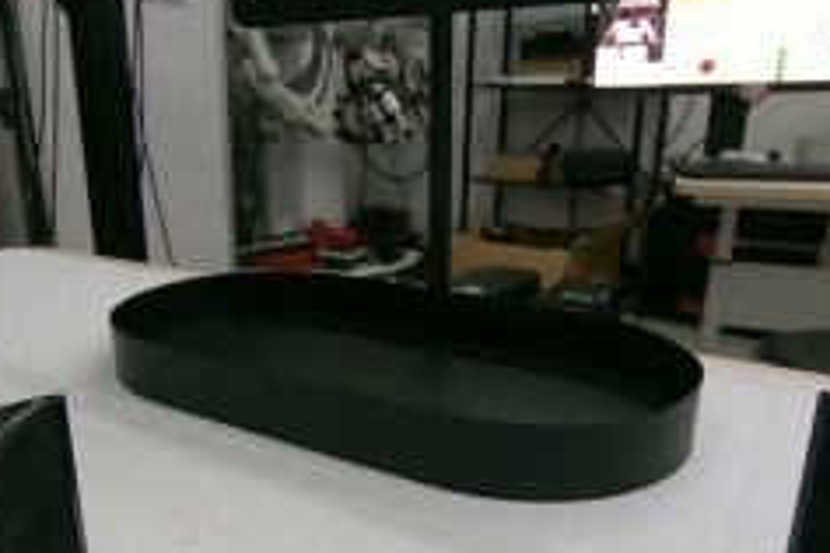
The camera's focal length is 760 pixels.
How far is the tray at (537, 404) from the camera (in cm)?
33.2
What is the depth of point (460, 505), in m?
0.267
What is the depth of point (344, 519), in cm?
25.8
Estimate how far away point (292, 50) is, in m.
3.089
